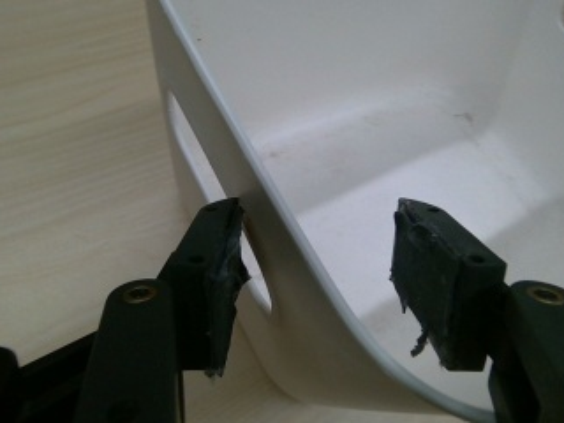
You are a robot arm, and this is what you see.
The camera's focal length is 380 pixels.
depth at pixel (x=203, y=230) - 8.8 cm
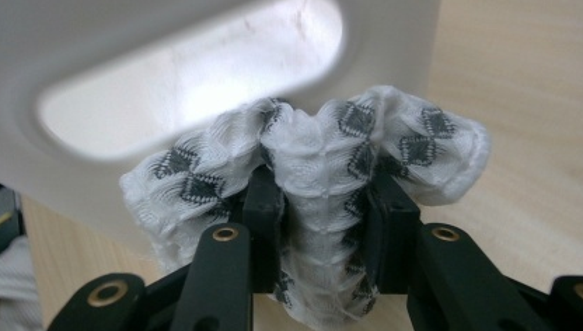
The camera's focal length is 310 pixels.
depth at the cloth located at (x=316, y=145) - 7.8 cm
